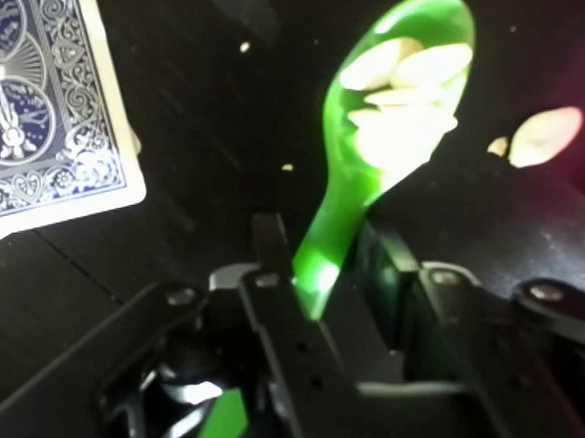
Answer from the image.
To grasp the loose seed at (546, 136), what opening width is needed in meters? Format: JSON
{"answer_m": 0.014}
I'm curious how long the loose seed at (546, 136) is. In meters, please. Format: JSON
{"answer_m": 0.023}
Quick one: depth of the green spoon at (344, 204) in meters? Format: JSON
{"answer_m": 0.157}
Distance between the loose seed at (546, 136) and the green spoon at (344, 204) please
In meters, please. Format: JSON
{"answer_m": 0.064}
